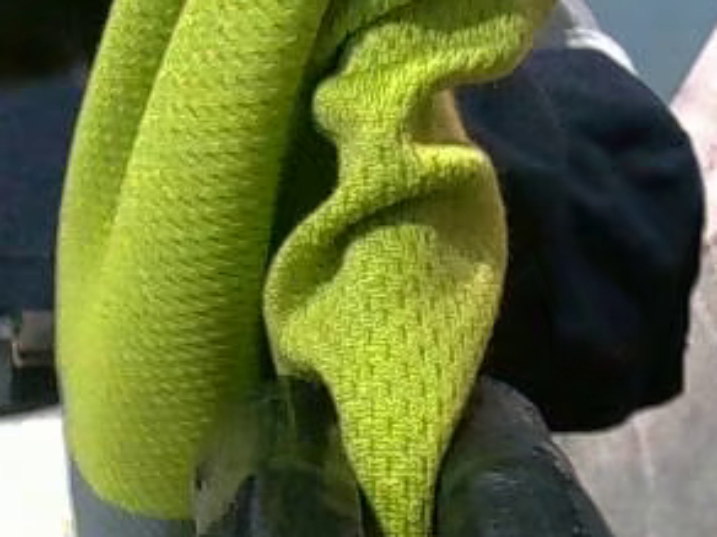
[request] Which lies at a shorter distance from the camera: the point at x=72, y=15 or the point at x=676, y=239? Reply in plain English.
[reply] Going with the point at x=72, y=15.
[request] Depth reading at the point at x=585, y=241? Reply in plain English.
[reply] The depth is 40.7 cm.
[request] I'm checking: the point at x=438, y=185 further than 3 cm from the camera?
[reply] Yes.
